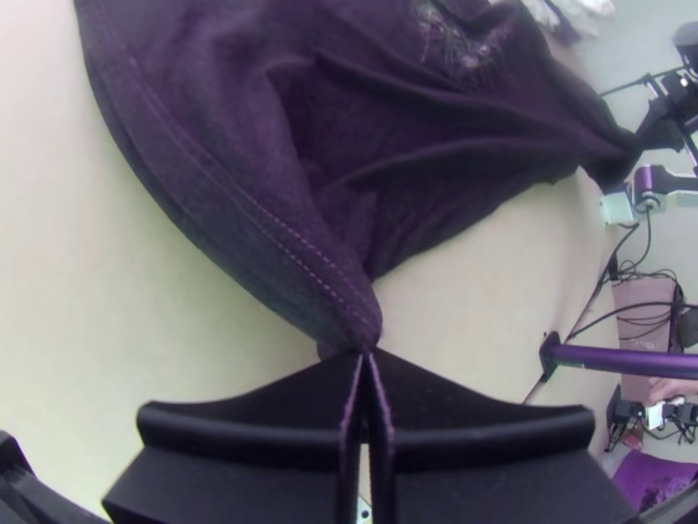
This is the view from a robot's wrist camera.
The range from the camera to point (593, 245) is 446 millimeters.
In terms of distance to the camera, between point (126, 359) and point (523, 264) the larger belongs to point (523, 264).
Point (222, 374) lies at roughly 211 millimeters from the camera.
The photo places point (116, 314) at a depth of 183 millimeters.
The depth of point (208, 302) is 211 millimeters.
In camera coordinates, point (212, 393) has a depth of 206 millimeters.
